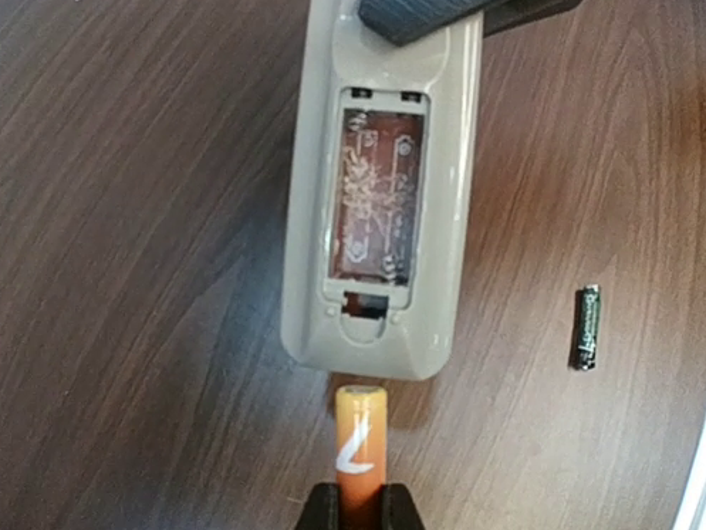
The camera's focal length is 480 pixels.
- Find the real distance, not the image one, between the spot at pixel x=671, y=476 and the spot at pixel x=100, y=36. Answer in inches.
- 18.9 inches
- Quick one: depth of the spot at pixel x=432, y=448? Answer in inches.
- 8.3 inches
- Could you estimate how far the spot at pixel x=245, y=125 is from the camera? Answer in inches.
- 10.7 inches
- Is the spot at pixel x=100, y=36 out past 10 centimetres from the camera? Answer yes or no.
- Yes
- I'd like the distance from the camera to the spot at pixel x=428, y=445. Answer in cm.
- 21.2 centimetres
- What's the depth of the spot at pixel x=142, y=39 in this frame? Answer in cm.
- 30.3 centimetres
